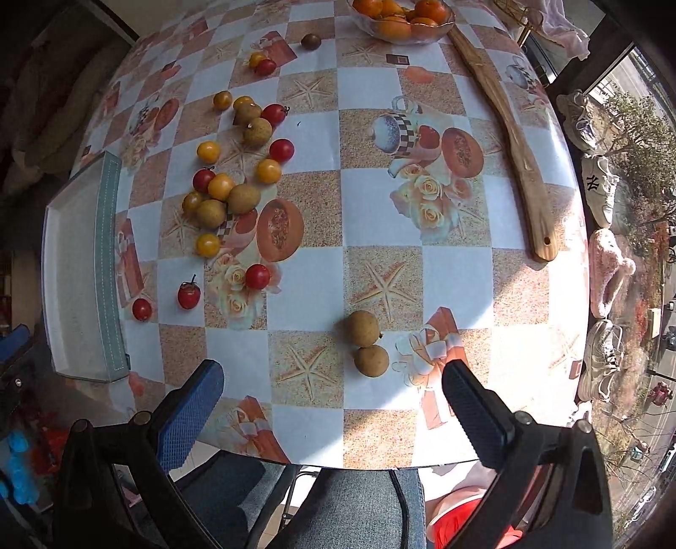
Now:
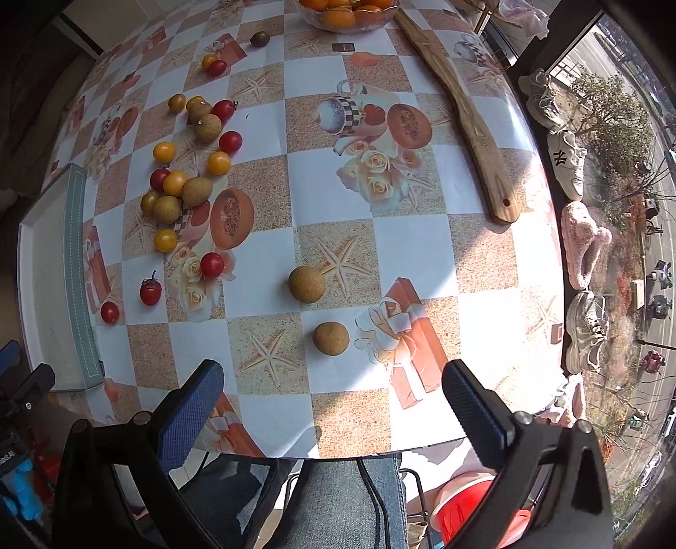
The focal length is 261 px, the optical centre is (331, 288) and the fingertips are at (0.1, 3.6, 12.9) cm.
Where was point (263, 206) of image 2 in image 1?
[314, 222]
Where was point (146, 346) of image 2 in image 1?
[178, 347]
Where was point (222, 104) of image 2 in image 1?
[273, 108]
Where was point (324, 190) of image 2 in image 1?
[376, 212]
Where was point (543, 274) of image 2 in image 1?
[571, 312]
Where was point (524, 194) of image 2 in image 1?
[563, 232]
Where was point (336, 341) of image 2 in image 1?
[377, 364]
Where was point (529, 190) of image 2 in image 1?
[568, 228]
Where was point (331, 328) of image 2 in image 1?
[373, 352]
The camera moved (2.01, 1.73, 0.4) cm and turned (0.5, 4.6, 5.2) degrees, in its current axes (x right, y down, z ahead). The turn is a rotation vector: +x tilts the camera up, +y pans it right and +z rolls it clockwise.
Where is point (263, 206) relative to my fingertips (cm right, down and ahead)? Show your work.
Same point in image 1: (314, 222)
Lens distortion: too large to triangulate
Depth ≈ 19.9 cm
Right of the camera ≈ -5.5 cm
Down from the camera ≈ -6.6 cm
Offset = (right, down, depth) - fingertips = (-5.5, -6.6, 19.9) - (0.1, 3.6, 12.9) = (-5.6, -10.2, 7.0) cm
Between the fingers? no
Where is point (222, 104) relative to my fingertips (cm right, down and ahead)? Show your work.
Same point in image 1: (273, 108)
Lens distortion: too large to triangulate
Depth ≈ 18.3 cm
Right of the camera ≈ -10.2 cm
Down from the camera ≈ -17.2 cm
Offset = (right, down, depth) - fingertips = (-10.2, -17.2, 18.3) - (0.1, 3.6, 12.9) = (-10.3, -20.8, 5.4) cm
Between the fingers? no
